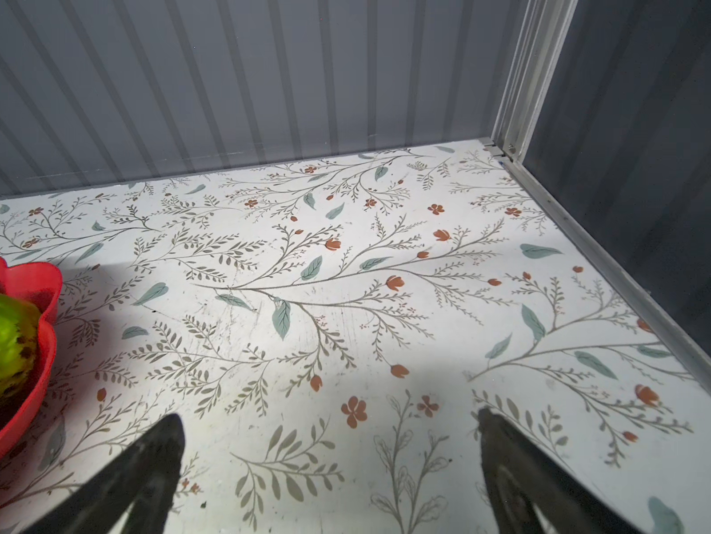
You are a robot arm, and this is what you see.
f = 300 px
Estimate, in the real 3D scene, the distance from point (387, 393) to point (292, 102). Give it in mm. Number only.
365
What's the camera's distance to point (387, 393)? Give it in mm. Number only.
198
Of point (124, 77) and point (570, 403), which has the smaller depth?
point (570, 403)
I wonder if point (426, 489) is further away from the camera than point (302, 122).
No
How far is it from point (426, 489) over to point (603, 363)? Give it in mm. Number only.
139
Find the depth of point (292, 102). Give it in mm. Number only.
398
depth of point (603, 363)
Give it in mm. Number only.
207
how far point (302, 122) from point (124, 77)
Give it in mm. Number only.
228
